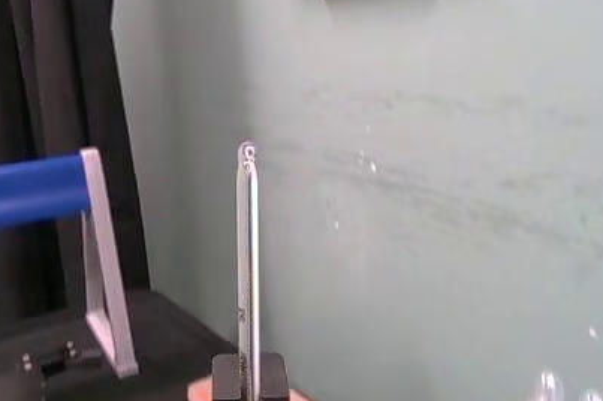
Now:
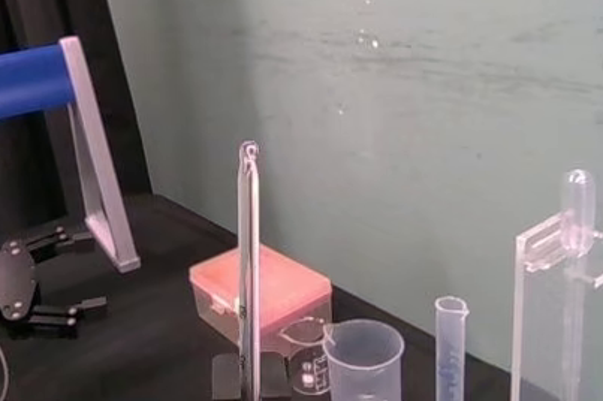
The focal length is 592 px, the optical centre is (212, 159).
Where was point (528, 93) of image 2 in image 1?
[513, 234]
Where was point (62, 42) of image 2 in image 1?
[82, 153]
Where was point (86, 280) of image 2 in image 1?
[84, 383]
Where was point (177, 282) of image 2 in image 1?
[173, 392]
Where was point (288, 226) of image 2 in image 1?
[281, 329]
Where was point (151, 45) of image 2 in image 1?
[158, 134]
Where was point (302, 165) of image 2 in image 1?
[297, 269]
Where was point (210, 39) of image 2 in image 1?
[215, 138]
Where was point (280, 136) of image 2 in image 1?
[277, 239]
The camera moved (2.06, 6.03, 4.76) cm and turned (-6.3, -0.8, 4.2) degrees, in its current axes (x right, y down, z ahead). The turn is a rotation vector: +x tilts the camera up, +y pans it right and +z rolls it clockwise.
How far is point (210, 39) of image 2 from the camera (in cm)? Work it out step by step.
Match in image 1: (215, 138)
Lens distortion: small
Corrected for the turn = (215, 138) rotated by (6.3, 0.8, -4.2) degrees = (219, 72)
Disparity in y = 72 - 39 = 33 px
Pixels from centre = 72 - 159 = -87 px
Depth = (focal length * move down - pixels from centre * move ahead) / disparity = (592 * 6.03 - (-87) * 4.76) / 33 = (3569.76 - (-414.12)) / 33 = 3983.88 / 33 = 120.7 cm
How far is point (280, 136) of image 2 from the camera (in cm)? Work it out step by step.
Match in image 1: (277, 239)
Lens distortion: small
Corrected for the turn = (277, 239) rotated by (6.3, 0.8, -4.2) degrees = (288, 168)
Disparity in y = 168 - 136 = 32 px
Pixels from centre = 168 - 159 = 9 px
Depth = (focal length * move down - pixels from centre * move ahead) / disparity = (592 * 6.03 - 9 * 4.76) / 32 = (3569.76 - 42.84) / 32 = 3526.92 / 32 = 110.2 cm
